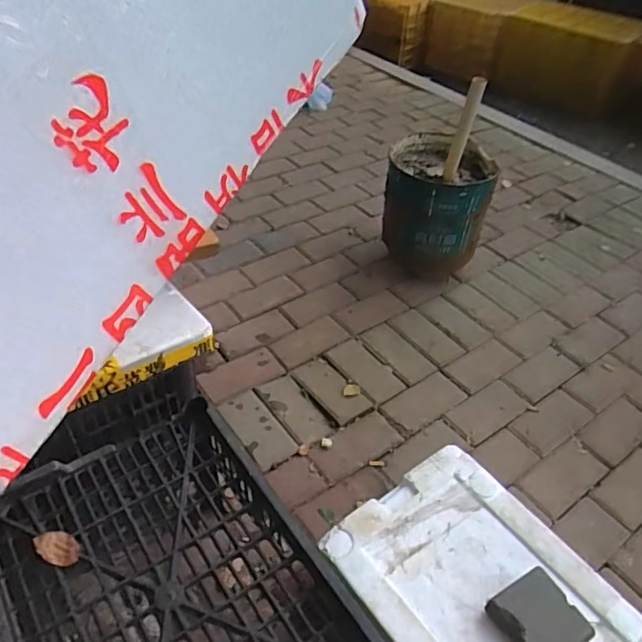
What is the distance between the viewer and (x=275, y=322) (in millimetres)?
1394

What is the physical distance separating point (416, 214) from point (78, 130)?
1171 mm

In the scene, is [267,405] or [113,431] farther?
[267,405]

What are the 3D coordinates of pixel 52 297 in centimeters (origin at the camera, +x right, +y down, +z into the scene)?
(-13.6, -1.2, 27.9)

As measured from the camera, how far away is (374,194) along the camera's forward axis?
1.836m

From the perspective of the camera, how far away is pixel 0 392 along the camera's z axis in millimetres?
268

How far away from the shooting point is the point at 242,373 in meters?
1.272

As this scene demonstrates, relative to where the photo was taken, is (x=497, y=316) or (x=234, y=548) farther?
(x=497, y=316)

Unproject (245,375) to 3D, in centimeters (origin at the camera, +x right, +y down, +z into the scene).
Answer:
(-17.6, 12.7, 127.1)

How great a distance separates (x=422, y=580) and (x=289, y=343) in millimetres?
682

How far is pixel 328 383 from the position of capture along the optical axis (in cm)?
126.8

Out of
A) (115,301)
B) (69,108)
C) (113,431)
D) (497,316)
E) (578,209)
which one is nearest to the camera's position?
(69,108)

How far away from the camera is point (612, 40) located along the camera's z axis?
2.379m

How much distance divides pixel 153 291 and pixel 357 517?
0.611 meters

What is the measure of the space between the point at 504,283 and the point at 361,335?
44.7 cm

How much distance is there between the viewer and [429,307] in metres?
1.440

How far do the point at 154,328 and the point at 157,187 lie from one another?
1.900 feet

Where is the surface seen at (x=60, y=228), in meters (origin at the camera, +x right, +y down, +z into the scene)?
(-0.130, -0.046, 0.273)

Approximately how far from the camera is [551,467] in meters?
1.123

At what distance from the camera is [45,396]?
286 mm

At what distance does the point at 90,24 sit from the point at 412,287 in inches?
50.72

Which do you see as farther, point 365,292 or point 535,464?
point 365,292

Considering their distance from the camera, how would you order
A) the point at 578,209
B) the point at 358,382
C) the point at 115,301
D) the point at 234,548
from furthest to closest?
the point at 578,209
the point at 358,382
the point at 234,548
the point at 115,301
